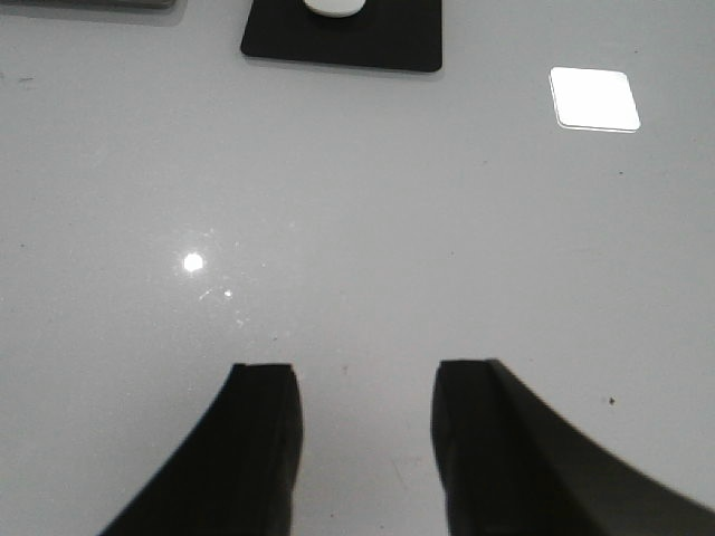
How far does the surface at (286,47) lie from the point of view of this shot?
Around 45.4 cm.
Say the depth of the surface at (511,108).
I'd say 43.3 cm.
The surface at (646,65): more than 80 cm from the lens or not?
No.
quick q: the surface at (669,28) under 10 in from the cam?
No.
